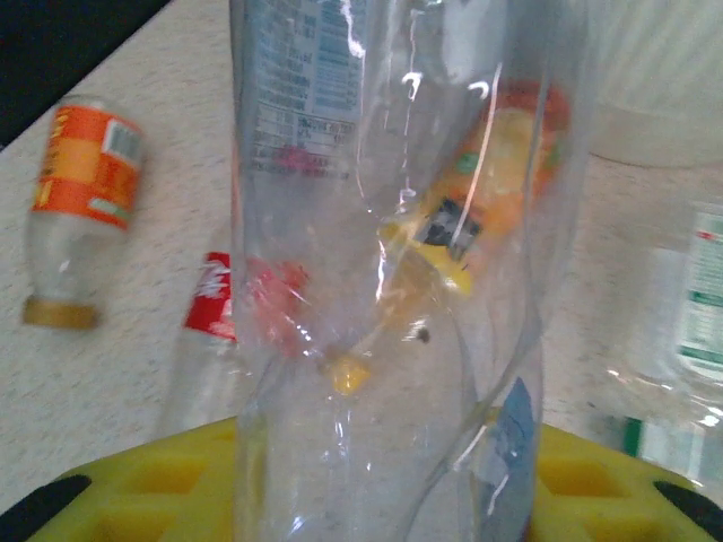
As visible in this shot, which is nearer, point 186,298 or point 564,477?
point 564,477

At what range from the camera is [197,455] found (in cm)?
7.0

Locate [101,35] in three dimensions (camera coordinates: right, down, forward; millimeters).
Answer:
(-227, -205, 380)

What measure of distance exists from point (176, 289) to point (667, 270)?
0.320m

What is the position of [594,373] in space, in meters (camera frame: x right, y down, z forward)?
(0.135, 0.059, 0.253)

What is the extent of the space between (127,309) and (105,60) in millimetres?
235

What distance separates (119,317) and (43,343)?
0.204 ft

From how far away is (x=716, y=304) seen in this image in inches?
7.80

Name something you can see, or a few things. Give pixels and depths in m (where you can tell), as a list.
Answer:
- orange bottle [497,169]
- orange-labelled bottle [81,192]: 0.284 m
- clear crushed plastic bottle [384,260]

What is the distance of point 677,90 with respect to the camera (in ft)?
0.691

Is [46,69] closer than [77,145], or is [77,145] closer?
[77,145]

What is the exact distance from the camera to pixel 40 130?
378mm

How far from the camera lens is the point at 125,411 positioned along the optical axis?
294 mm

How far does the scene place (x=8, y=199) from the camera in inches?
14.27

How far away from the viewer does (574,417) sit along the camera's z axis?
0.813 ft

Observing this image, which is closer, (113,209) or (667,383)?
(667,383)

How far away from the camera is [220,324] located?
9.21 inches
